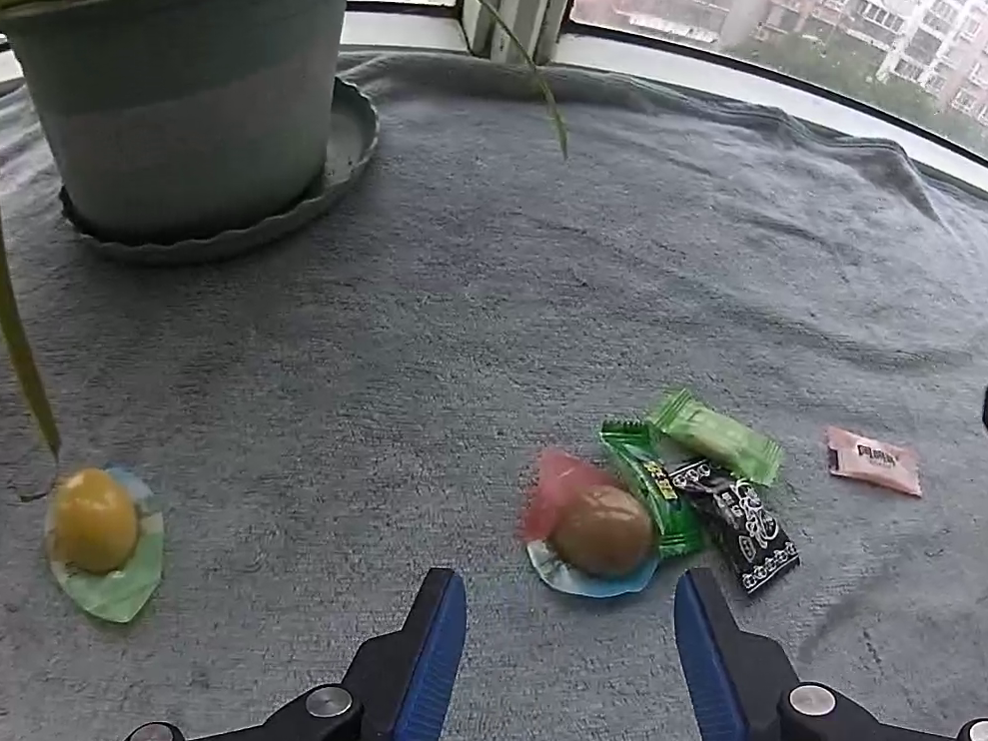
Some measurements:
Query: Is the brown candy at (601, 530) to the right of the potted plant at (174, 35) or to the left of it, in the image?
Result: right
Query: Suppose the fingers open to 14 mm. Is the brown candy too wide to slip between them? Write 1 for yes and 0 for no.
Result: 1
Query: Hey, in this wrist-cam shot, is the brown candy down or up from the potted plant?
Result: down
